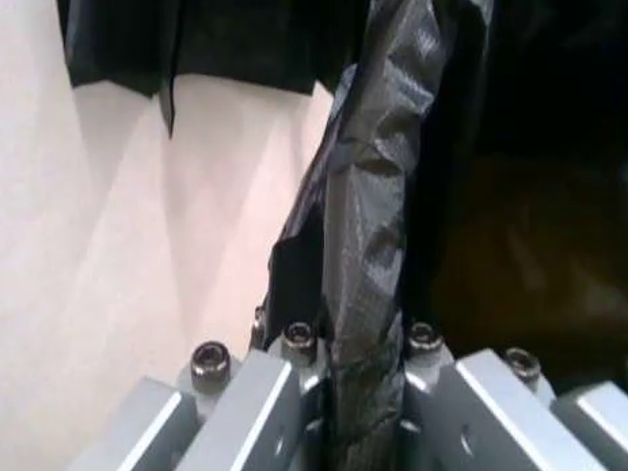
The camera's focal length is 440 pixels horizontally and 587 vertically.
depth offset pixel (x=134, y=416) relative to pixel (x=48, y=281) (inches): -11.6
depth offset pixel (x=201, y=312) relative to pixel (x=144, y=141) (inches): 3.4
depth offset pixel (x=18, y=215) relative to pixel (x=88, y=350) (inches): -2.7
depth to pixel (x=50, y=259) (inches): 14.4
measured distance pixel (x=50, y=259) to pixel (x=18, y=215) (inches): 1.5
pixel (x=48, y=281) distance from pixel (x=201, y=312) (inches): 5.7
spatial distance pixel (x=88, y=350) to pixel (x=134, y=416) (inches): 15.2
